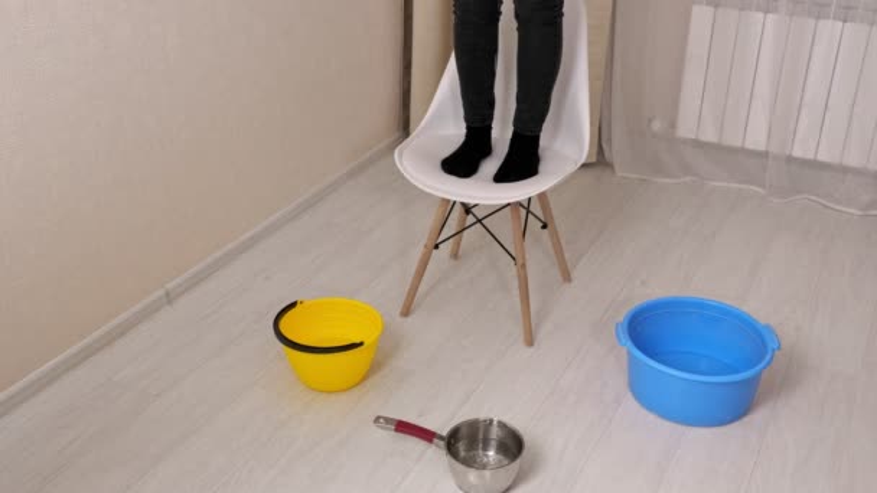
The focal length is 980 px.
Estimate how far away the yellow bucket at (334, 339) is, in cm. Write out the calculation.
Edge pixels: (272, 328), (384, 328)
True size: about 23.8 cm
Size in the image = 384 - 272 = 112 px
Distance from the camera = focal length * true size / size in the image = 980 * 23.8 / 112 = 208.2 cm
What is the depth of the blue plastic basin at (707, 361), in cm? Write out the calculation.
Edge pixels: (617, 340), (780, 341)
True size: about 34.0 cm
Size in the image = sqrt((780 - 617)^2 + (341 - 340)^2) = 163 px
Distance from the camera = focal length * true size / size in the image = 980 * 34.0 / 163 = 204.4 cm
